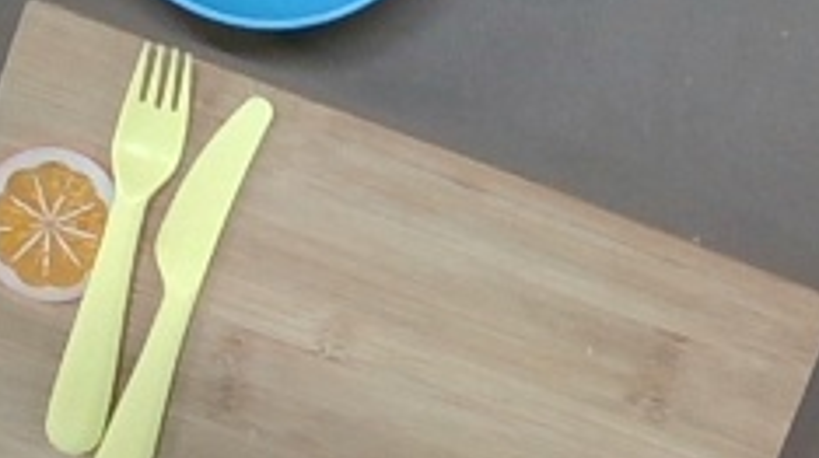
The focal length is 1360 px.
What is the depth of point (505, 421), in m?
0.53
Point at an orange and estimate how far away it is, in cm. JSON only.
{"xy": [43, 215], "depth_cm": 51.3}
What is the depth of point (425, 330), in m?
0.53
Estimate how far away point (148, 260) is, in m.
0.52
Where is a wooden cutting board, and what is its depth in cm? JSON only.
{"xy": [484, 414], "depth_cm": 53.0}
